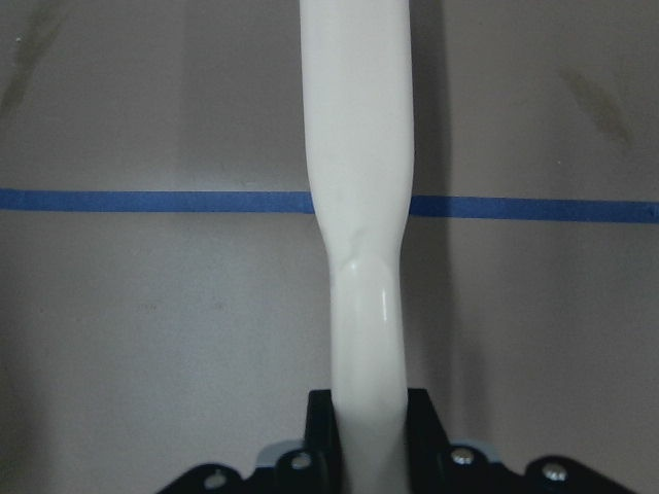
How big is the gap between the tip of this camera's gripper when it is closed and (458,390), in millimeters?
82

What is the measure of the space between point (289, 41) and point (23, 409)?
0.728 ft

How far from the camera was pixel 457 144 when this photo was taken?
22.5cm

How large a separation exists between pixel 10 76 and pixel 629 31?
0.298 meters

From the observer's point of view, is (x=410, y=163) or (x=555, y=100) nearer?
(x=410, y=163)

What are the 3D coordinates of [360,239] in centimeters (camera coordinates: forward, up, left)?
(16.5, 0.3, -1.0)

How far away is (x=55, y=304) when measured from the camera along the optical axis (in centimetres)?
23.4

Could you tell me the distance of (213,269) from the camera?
23.0cm

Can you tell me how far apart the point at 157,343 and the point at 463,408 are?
5.89 inches

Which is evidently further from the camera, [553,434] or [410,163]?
[553,434]

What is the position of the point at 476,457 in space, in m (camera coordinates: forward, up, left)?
(0.112, -0.049, -0.034)

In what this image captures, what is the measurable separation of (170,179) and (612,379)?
0.229 m

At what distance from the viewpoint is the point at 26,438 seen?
0.234 m

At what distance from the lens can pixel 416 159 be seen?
226mm

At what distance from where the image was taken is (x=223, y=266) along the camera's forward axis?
0.230 meters

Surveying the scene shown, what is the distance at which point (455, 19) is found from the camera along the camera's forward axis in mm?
225

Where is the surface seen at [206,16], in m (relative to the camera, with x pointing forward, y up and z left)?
(0.230, 0.111, 0.060)

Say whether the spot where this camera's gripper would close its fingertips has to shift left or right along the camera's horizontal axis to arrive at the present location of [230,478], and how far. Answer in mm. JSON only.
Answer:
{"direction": "left", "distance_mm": 34}

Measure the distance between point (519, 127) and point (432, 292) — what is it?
0.287 feet

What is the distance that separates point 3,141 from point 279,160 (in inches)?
5.41

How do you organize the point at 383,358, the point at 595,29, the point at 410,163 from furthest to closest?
the point at 595,29, the point at 410,163, the point at 383,358

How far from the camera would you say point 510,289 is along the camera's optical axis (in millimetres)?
225

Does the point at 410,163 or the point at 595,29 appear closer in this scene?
the point at 410,163

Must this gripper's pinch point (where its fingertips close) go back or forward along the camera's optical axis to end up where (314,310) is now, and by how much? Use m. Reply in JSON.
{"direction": "forward", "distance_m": 0.068}

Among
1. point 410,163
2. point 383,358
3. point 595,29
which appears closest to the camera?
point 383,358

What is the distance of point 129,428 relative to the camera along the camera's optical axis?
0.761 feet

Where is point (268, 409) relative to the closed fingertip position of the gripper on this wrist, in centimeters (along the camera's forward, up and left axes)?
(6.9, -2.0, 4.2)
